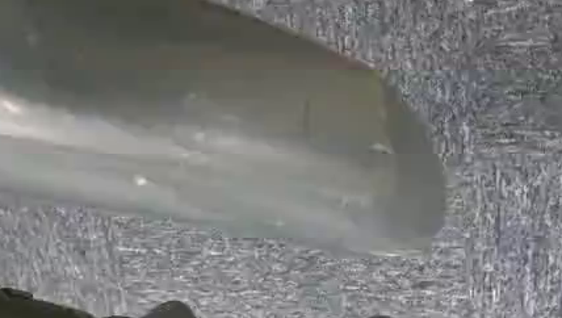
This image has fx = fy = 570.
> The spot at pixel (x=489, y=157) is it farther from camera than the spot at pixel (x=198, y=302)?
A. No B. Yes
A.
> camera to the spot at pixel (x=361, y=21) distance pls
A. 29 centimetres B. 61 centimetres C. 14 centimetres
B.
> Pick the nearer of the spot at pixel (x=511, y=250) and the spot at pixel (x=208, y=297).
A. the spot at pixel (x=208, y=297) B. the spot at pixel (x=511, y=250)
B.
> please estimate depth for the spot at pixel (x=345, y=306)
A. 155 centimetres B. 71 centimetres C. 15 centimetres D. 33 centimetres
B.
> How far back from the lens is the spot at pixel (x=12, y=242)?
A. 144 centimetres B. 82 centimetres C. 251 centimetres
B.
